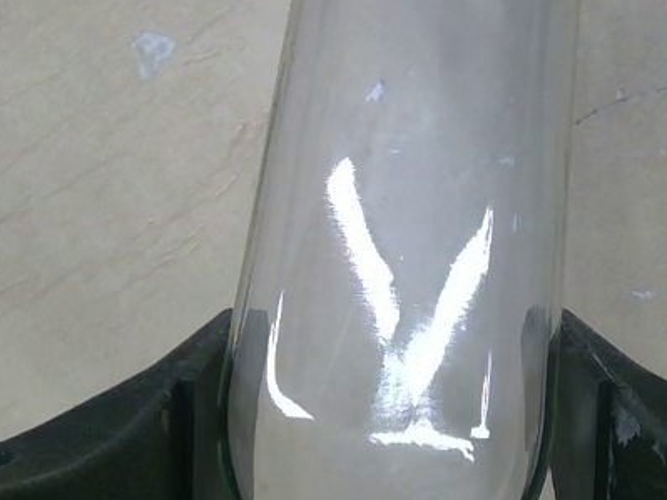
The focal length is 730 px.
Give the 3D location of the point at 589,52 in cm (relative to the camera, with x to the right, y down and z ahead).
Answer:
(8.1, -6.2, 22.2)

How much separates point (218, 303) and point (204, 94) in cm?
7.4

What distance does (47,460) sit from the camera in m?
0.08

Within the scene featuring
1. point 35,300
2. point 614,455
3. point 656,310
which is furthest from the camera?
point 35,300

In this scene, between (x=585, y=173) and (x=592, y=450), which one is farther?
(x=585, y=173)

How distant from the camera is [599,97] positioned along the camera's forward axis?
22.1cm

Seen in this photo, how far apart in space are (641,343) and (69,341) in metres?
0.20

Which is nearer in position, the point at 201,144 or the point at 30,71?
the point at 201,144

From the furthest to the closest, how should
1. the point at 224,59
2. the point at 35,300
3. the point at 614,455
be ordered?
the point at 35,300 → the point at 224,59 → the point at 614,455

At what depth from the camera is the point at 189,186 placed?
0.26 meters

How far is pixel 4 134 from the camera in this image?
0.29m

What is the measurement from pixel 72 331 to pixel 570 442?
0.704 feet

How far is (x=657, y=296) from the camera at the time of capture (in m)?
0.22

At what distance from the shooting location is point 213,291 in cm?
26.0

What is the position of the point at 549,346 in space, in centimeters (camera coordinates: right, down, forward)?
(3.9, 1.8, 12.9)

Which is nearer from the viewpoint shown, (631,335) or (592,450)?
(592,450)

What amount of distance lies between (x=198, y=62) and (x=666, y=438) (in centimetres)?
22.1

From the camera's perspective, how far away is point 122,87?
27.2 cm

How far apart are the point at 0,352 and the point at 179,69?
12.7 centimetres

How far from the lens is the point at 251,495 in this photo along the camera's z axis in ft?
0.40

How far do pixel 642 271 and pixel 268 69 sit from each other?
142 millimetres

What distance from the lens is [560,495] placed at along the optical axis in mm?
115

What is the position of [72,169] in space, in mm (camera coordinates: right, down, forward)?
(-95, -30, 278)
